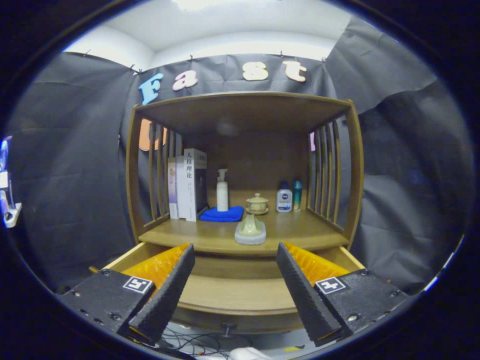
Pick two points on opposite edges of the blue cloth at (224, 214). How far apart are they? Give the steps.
True size ≈ 14.2 cm
Edges: (202, 214), (242, 214)
Size in pixels = 242 - 202 = 40 px
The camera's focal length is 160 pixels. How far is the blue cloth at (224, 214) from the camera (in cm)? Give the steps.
Depth = focal length · true size / size in pixels = 160 · 14.2 / 40 = 56.8 cm
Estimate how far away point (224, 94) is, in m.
0.315
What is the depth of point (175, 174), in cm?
51.3
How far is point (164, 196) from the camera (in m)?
0.519
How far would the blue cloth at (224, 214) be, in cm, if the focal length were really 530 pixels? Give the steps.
Depth = focal length · true size / size in pixels = 530 · 14.2 / 40 = 188.2 cm
